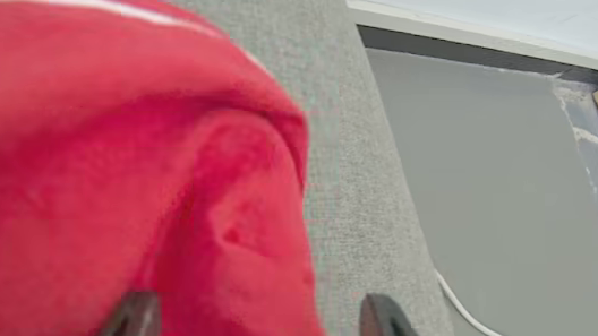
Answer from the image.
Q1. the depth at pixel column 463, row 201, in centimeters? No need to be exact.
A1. Approximately 82 centimeters.

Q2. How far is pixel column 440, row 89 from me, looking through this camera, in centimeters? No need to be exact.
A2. Approximately 87 centimeters.

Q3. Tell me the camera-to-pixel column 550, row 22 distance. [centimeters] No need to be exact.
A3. About 80 centimeters.

